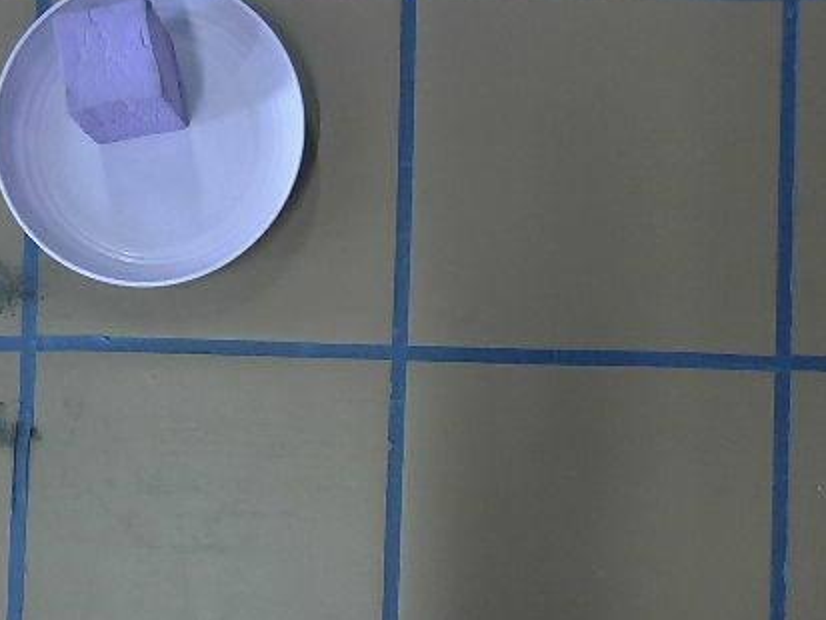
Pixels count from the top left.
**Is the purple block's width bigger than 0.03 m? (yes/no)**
Yes.

